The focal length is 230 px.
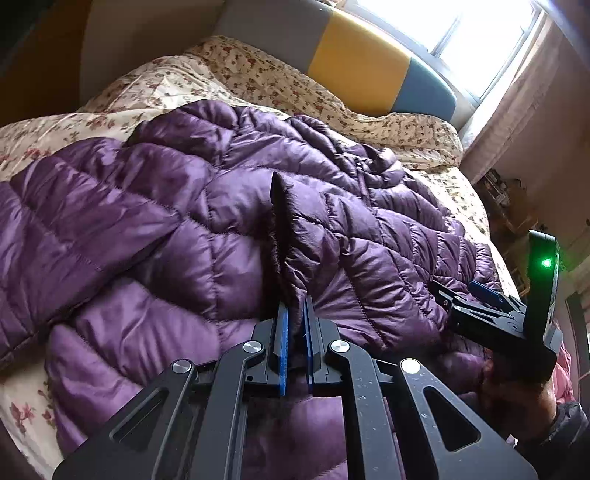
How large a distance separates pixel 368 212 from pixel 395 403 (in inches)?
7.04

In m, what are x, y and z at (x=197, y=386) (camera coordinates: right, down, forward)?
(-0.034, 0.048, 0.062)

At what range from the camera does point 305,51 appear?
23.33 inches

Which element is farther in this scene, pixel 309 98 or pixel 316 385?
pixel 309 98

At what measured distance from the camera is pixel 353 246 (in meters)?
0.18

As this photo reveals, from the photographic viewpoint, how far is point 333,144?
261 millimetres

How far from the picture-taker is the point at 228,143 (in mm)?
171

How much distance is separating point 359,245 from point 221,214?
0.357 feet

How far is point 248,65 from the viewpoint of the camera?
583mm

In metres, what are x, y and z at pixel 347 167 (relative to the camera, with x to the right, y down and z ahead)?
(0.059, -0.092, 0.249)

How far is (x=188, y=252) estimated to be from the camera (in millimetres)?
116

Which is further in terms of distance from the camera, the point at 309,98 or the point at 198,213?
the point at 309,98

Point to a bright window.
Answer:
[479, 33]

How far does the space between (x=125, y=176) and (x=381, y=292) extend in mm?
206

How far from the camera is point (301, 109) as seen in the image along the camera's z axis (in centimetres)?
70.9

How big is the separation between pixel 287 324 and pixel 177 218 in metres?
0.09

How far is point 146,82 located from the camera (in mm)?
297

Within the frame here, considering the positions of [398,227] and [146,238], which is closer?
[146,238]
